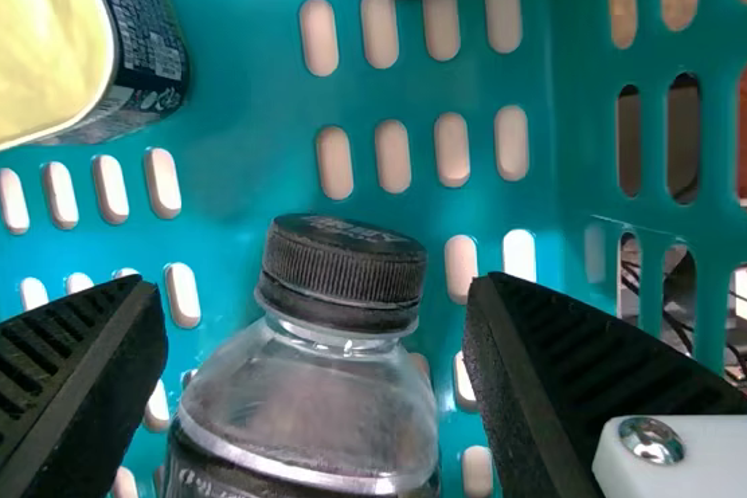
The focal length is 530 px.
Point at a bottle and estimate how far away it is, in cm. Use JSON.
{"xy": [301, 465], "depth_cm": 10.8}
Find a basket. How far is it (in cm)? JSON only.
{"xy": [534, 197], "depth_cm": 15.9}
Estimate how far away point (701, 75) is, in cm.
9.5
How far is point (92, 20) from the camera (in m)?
0.109
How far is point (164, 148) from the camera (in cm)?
16.6
